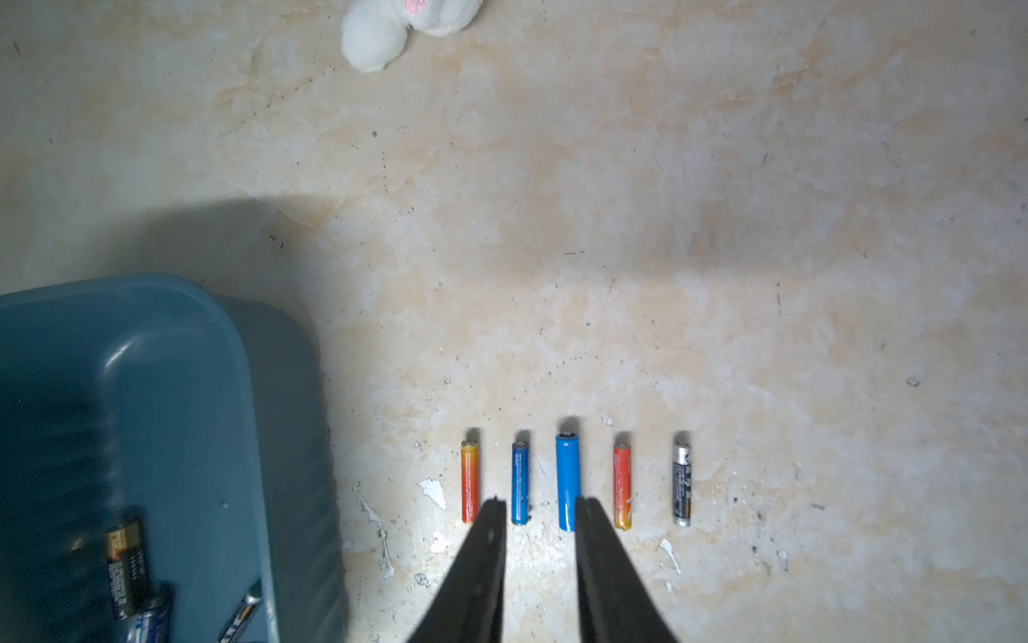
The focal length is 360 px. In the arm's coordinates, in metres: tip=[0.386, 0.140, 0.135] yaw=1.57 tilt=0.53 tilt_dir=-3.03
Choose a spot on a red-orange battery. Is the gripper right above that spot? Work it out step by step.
Red-orange battery: pixel (622, 451)
Spot straight below the gripper: (538, 420)
Offset right in the image ≈ 0.048 m
Offset up in the image ≈ -0.014 m
Image right, in the arm's axes = (cos(yaw), sin(yaw)) = (cos(1.57), sin(1.57)) = (0.001, 1.000)
Image up, in the arm's axes = (-sin(yaw), cos(yaw)) = (-1.000, 0.001)
Move = offset right × image right + offset up × image up = 0.048 × (0.001, 1.000) + (-0.014) × (-1.000, 0.001) = (0.014, 0.048) m
New position = tip + move = (0.386, 0.140) + (0.014, 0.048) = (0.400, 0.188) m
Length of the move = √(0.014² + 0.048²) = 0.050 m
Lined up (within 0.02 m)? 0.050 ≥ 0.02, so no
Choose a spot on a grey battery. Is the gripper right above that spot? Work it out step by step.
Grey battery: pixel (680, 463)
Spot straight below the gripper: (538, 420)
Offset right in the image ≈ 0.081 m
Offset up in the image ≈ -0.020 m
Image right, in the arm's axes = (cos(yaw), sin(yaw)) = (cos(1.57), sin(1.57)) = (0.001, 1.000)
Image up, in the arm's axes = (-sin(yaw), cos(yaw)) = (-1.000, 0.001)
Move = offset right × image right + offset up × image up = 0.081 × (0.001, 1.000) + (-0.020) × (-1.000, 0.001) = (0.020, 0.081) m
New position = tip + move = (0.386, 0.140) + (0.020, 0.081) = (0.406, 0.221) m
Length of the move = √(0.020² + 0.081²) = 0.083 m
Lined up (within 0.02 m)? 0.083 ≥ 0.02, so no
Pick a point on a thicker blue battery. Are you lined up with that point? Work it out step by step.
Thicker blue battery: pixel (569, 470)
Spot straight below the gripper: (538, 420)
Offset right in the image ≈ 0.018 m
Offset up in the image ≈ -0.023 m
Image right, in the arm's axes = (cos(yaw), sin(yaw)) = (cos(1.57), sin(1.57)) = (0.001, 1.000)
Image up, in the arm's axes = (-sin(yaw), cos(yaw)) = (-1.000, 0.001)
Move = offset right × image right + offset up × image up = 0.018 × (0.001, 1.000) + (-0.023) × (-1.000, 0.001) = (0.023, 0.018) m
New position = tip + move = (0.386, 0.140) + (0.023, 0.018) = (0.409, 0.158) m
Length of the move = √(0.023² + 0.018²) = 0.029 m
Lined up (within 0.02 m)? 0.029 ≥ 0.02, so no
